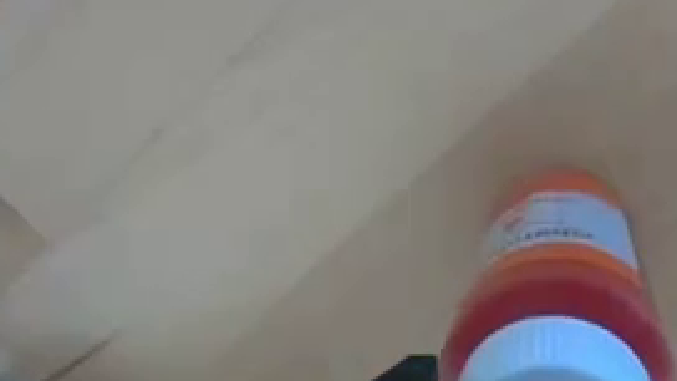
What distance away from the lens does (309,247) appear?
192 millimetres

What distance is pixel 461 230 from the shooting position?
0.605 feet

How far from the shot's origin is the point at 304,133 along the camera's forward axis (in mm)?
188

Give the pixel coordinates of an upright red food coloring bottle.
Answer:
(548, 329)

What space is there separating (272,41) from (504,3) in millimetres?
51

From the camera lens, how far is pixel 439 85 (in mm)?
180

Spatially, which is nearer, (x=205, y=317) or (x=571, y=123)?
(x=571, y=123)

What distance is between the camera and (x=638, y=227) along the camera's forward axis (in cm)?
17.7

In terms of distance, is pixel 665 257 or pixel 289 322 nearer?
pixel 665 257

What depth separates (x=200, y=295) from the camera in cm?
20.0

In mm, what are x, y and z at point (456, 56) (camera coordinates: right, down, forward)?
(26, -29, 178)

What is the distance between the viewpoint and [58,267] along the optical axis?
0.672ft

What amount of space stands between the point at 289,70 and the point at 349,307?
0.056 m

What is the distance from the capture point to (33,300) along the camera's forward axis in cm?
20.8

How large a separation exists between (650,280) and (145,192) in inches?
4.68

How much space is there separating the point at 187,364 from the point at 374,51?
8.8cm

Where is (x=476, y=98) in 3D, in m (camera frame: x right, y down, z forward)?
(0.031, -0.020, 0.179)
